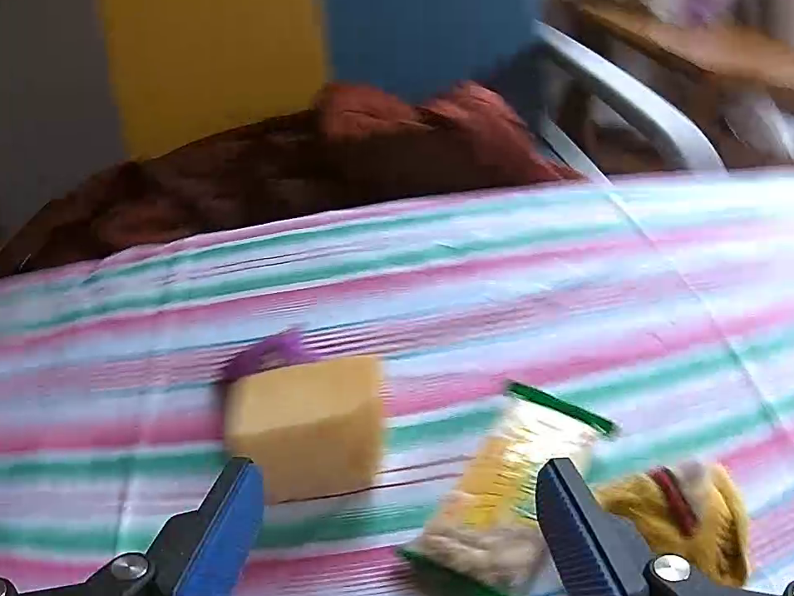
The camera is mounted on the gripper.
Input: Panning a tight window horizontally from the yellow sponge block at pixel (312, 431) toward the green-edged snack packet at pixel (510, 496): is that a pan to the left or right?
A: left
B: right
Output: B: right
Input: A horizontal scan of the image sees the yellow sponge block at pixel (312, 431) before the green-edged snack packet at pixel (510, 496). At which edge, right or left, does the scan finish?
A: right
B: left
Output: A: right
